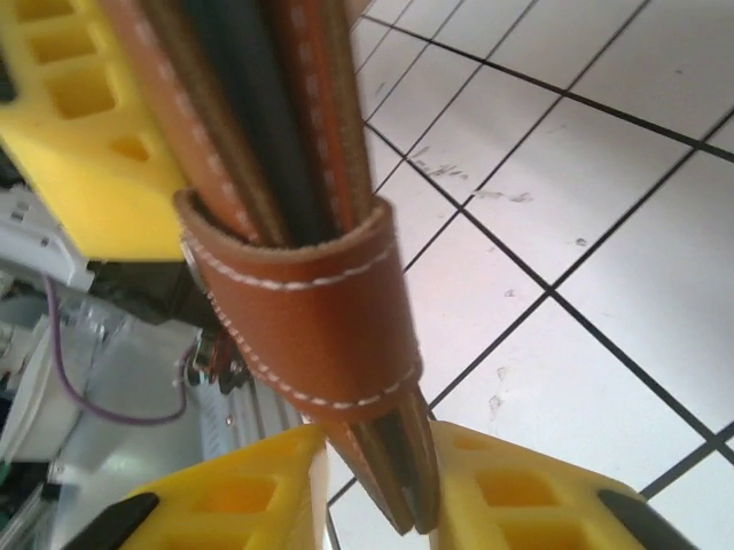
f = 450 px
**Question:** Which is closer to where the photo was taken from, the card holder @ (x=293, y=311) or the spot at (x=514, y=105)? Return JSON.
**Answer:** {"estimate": "card holder @ (x=293, y=311)"}

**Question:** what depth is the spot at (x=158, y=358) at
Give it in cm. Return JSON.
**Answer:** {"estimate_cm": 62.1}

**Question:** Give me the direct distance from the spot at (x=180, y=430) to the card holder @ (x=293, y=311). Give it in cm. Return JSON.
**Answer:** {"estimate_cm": 51.4}

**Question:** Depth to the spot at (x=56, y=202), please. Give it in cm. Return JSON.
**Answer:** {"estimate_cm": 8.3}

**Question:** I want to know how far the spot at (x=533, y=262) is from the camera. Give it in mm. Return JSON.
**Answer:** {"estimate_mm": 262}

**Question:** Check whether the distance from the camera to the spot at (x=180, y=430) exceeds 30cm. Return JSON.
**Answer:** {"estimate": true}

